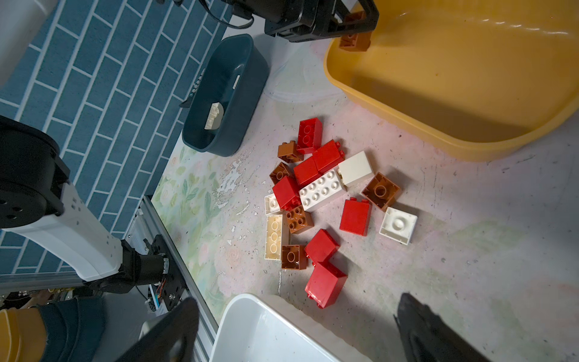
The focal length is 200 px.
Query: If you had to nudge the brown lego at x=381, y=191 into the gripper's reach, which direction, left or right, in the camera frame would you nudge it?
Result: Left
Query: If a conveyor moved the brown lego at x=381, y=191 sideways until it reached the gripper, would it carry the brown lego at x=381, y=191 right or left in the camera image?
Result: Left
